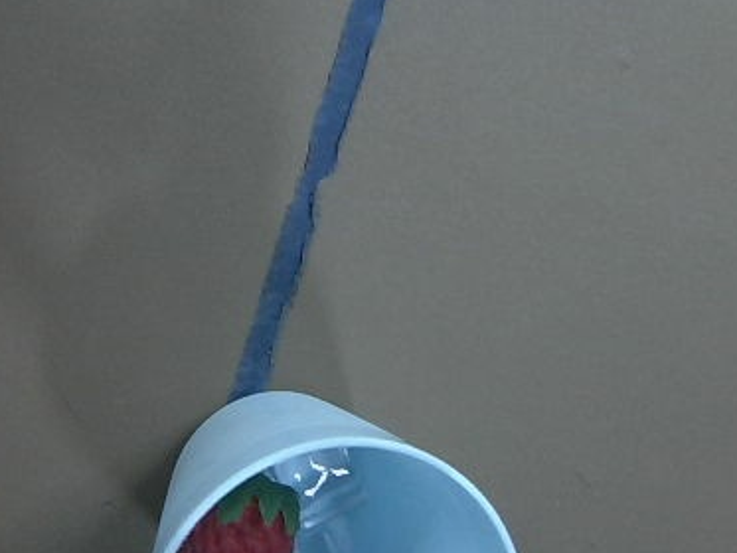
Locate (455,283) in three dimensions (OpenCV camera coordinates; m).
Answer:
(0.025, 0.002, 0.268)

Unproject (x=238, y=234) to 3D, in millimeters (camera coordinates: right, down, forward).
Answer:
(-36, -12, 251)

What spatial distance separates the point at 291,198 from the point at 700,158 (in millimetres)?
127

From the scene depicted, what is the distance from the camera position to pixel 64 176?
238 mm

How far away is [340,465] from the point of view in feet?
0.846

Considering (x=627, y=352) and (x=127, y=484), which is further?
(x=627, y=352)

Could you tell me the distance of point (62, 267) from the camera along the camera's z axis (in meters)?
0.240

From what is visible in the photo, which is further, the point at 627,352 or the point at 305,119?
the point at 627,352

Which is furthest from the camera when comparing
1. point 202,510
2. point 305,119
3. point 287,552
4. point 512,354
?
point 512,354

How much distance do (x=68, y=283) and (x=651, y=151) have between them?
173 mm

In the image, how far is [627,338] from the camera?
284 millimetres

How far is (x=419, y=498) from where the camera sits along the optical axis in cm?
22.5

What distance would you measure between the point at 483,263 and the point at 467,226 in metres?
0.012

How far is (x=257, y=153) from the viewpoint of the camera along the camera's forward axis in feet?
0.819

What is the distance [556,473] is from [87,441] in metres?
0.137

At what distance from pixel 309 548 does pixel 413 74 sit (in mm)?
135

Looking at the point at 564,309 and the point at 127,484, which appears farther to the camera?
the point at 564,309

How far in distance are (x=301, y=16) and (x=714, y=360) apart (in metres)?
0.164

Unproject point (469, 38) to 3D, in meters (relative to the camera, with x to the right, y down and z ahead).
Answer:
(0.029, -0.068, 0.261)

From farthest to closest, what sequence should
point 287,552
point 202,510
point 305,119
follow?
1. point 305,119
2. point 287,552
3. point 202,510

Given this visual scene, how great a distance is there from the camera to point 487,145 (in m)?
0.266

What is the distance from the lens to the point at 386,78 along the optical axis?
256 mm

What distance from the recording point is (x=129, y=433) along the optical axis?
0.249m
